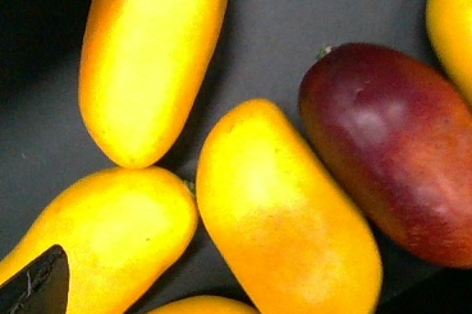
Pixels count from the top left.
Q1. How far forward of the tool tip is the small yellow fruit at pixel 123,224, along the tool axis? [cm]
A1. 9.2 centimeters.

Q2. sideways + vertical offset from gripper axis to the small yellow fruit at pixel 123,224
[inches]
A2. Left 2.2 inches; down 2.4 inches.

